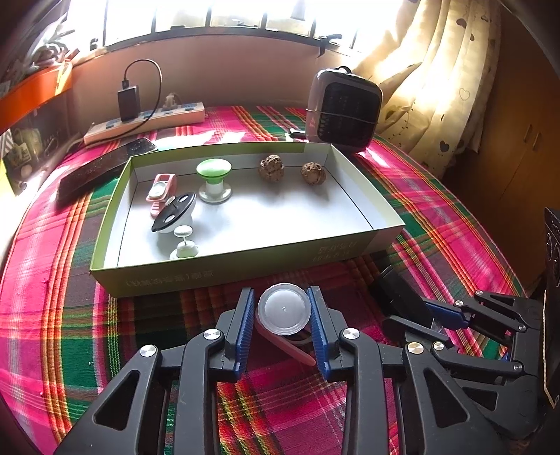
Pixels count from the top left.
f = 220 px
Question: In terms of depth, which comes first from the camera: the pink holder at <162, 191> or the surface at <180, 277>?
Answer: surface at <180, 277>

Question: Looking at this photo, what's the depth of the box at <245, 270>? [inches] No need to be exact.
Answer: 5

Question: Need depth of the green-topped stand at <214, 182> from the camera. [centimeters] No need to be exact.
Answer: 19

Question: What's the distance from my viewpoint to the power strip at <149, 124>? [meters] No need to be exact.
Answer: 0.30

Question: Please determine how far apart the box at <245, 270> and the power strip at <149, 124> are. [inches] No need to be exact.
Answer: 14

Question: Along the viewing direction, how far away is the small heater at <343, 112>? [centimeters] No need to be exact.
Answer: 27

